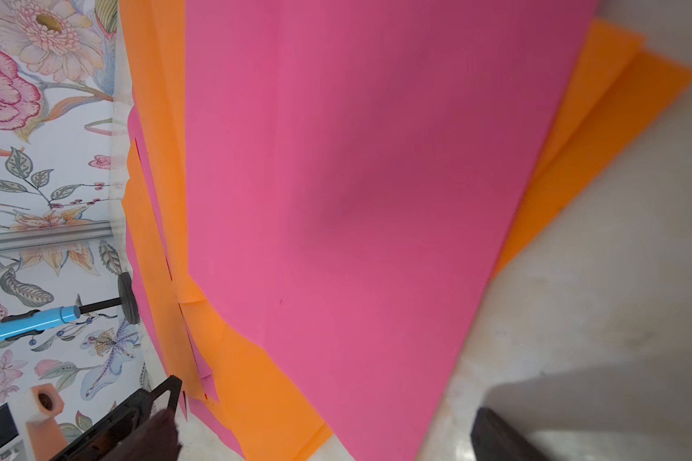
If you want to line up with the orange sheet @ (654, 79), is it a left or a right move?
Easy: right.
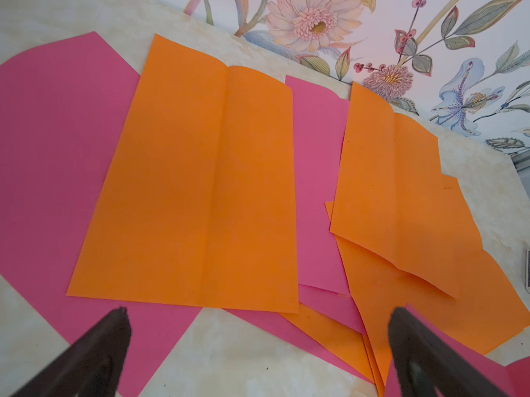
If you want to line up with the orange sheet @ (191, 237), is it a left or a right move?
Easy: left.
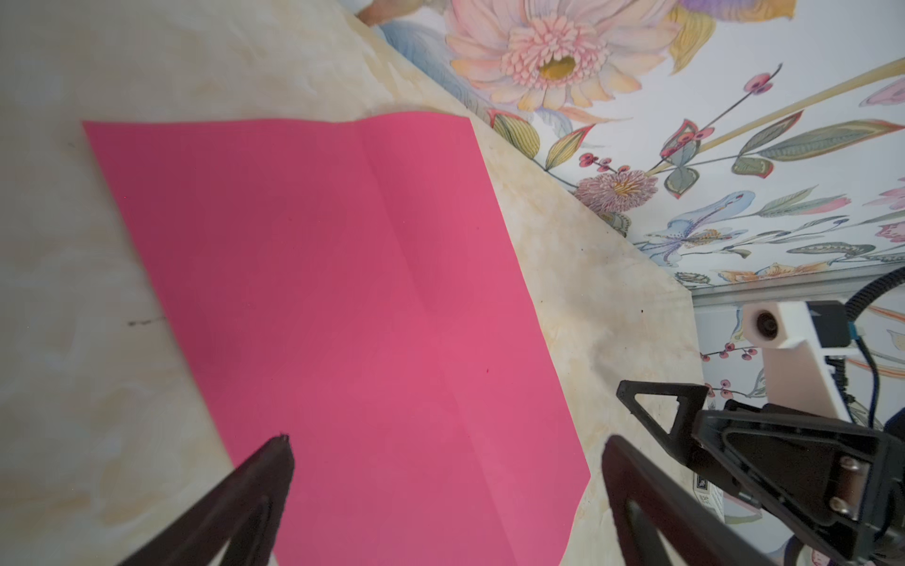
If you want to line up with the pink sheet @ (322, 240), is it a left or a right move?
Easy: left.
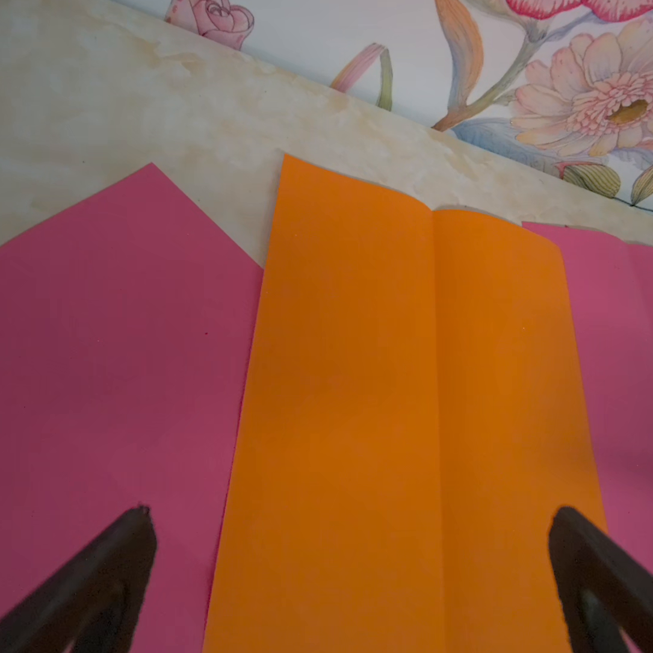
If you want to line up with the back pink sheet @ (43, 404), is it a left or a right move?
Easy: left.
